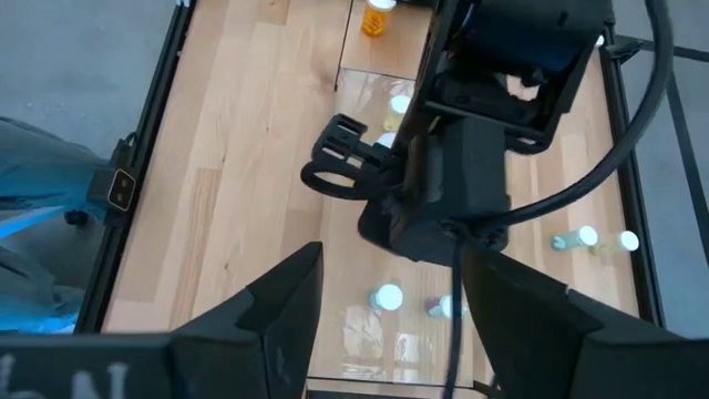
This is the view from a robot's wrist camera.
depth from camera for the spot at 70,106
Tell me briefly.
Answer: Roughly 1.296 m from the viewpoint.
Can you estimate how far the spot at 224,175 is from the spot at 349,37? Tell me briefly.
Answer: roughly 0.307 m
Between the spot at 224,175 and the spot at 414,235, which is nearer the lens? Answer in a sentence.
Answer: It's the spot at 414,235.
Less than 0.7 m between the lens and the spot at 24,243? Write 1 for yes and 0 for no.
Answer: 0
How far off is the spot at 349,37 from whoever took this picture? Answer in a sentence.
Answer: The spot at 349,37 sits about 0.590 m away.
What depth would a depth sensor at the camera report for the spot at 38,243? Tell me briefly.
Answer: 1.151 m.
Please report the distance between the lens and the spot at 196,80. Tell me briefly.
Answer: Approximately 0.526 m.
